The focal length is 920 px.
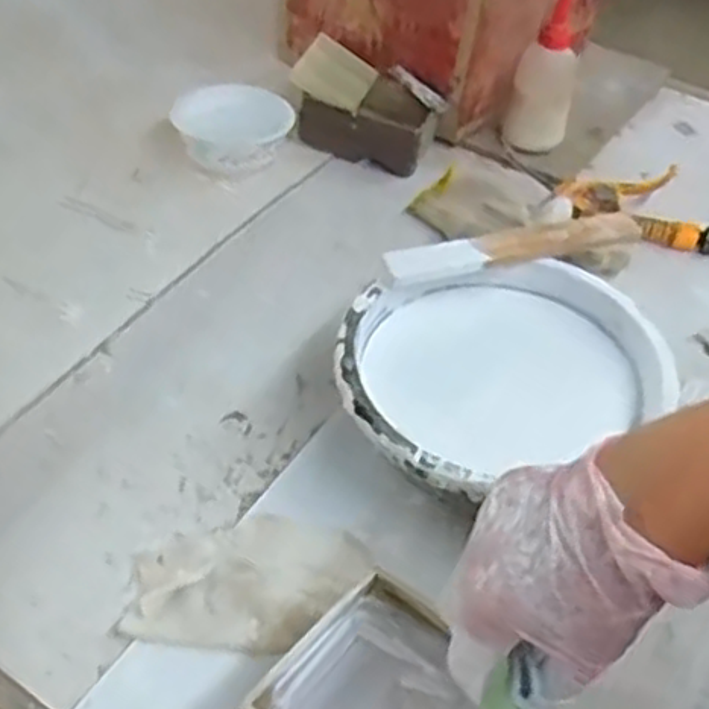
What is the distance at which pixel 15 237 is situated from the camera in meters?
0.778

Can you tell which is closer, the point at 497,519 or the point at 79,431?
the point at 497,519

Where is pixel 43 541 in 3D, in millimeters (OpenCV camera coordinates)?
(-207, 124, 602)

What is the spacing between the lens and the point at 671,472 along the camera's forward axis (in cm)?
35.2

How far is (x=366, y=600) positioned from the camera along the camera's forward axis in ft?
1.535

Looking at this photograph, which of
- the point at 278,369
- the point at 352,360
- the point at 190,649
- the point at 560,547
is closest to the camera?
the point at 560,547

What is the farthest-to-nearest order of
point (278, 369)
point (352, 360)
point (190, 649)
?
point (278, 369) → point (352, 360) → point (190, 649)

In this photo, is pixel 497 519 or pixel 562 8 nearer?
pixel 497 519

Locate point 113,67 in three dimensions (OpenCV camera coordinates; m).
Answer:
(-0.286, -0.339, 1.100)

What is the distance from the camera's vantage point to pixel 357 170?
3.009 ft

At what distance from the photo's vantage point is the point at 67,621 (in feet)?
1.853

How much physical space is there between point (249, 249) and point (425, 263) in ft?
0.658

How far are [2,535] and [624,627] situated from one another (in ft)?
1.368

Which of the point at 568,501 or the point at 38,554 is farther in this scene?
the point at 38,554

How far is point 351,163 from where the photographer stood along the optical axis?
0.919 metres

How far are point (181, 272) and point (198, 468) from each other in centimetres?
18.8

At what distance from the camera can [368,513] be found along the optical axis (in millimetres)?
619

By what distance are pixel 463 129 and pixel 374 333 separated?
1.211 ft

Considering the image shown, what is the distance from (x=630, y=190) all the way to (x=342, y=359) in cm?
41.6

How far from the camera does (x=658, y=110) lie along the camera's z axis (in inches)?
41.43

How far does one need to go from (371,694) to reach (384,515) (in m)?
0.201

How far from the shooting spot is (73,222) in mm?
799

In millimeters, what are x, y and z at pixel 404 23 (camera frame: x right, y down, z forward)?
(49, -327, 936)
